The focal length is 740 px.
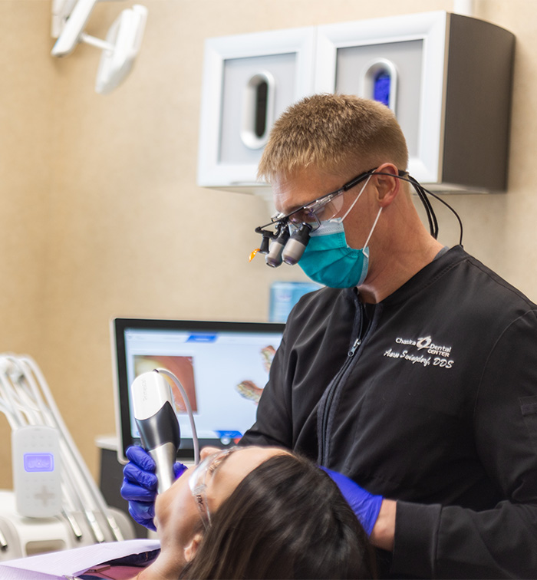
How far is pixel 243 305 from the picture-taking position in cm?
266

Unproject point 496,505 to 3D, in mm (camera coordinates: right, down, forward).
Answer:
(346, 327, 1129)

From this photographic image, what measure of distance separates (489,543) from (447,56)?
1307 mm

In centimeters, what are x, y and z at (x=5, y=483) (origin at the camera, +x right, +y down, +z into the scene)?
(-103, 76, 292)

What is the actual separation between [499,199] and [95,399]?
5.62ft

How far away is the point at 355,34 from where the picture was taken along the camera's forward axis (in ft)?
6.77

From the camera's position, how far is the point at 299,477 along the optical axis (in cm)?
109

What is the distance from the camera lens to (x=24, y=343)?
9.78 feet

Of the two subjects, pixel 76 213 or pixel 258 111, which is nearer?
pixel 258 111

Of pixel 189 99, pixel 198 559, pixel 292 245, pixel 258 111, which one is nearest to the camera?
pixel 198 559

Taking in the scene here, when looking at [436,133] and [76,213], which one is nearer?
[436,133]

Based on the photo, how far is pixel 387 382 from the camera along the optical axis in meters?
1.22

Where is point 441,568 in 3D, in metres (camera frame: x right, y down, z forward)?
(0.25, 0.40, 1.08)

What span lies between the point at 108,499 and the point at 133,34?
1.53 meters

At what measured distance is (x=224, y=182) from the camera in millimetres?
2285

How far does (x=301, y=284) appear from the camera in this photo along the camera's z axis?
2.49 metres

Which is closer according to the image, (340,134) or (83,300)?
(340,134)

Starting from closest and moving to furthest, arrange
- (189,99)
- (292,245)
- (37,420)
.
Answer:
(292,245) < (37,420) < (189,99)

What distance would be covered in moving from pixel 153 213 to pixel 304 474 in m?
1.90

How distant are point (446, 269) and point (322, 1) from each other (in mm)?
1581

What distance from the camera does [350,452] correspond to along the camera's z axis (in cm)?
125

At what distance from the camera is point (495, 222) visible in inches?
85.4

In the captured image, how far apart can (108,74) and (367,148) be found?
57.7 inches
